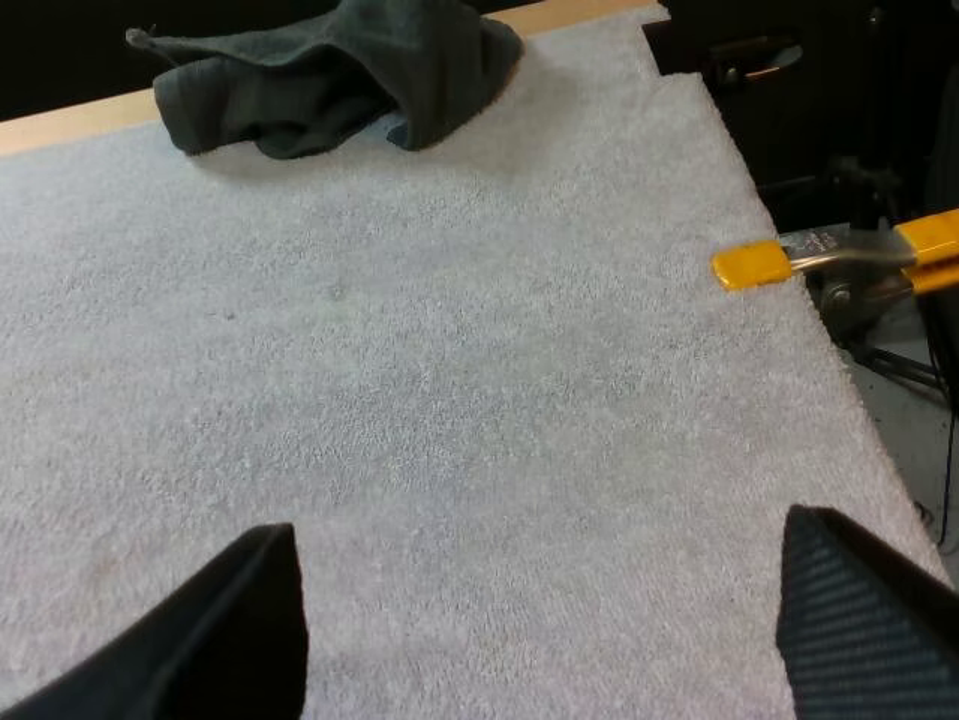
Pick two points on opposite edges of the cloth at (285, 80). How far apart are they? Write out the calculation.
Real size ≈ 23.7 cm
Edge pixels: (155, 90), (514, 65)
Size in the image = √((514 − 155)² + (90 − 65)²) = 360 px
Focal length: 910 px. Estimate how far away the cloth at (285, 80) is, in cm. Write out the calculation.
Distance from the camera = focal length × real size ÷ size in the image = 910 × 23.7 ÷ 360 = 59.9 cm
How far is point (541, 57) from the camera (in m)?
0.654
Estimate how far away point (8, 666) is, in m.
0.385
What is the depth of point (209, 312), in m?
0.523
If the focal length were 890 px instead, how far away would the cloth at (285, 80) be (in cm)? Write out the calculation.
Distance from the camera = focal length × real size ÷ size in the image = 890 × 23.7 ÷ 360 = 58.6 cm
